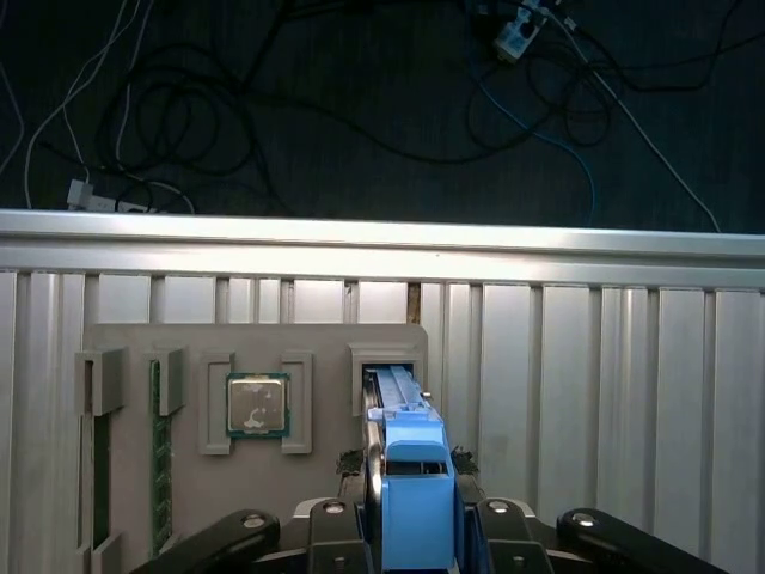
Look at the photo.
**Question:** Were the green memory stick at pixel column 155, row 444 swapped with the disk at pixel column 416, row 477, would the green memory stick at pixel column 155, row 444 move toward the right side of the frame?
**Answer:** yes

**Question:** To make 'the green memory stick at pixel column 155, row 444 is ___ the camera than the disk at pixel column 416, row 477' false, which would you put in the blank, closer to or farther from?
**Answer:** closer to

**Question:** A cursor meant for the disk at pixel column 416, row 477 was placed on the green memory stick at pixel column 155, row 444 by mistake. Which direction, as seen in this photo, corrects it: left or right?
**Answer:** right

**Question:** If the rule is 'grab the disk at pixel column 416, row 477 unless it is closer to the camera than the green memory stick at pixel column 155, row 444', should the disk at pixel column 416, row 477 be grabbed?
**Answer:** no

